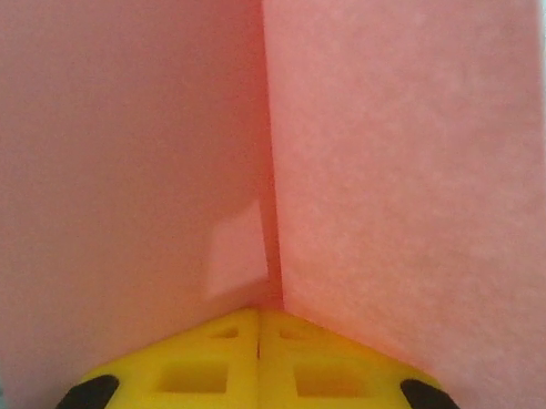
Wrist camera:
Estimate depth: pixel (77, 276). 5.9 cm
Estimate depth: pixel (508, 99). 5.0 cm
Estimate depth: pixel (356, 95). 6.3 cm
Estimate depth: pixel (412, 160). 6.0 cm
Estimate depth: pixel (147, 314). 7.0 cm
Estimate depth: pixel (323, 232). 7.5 cm
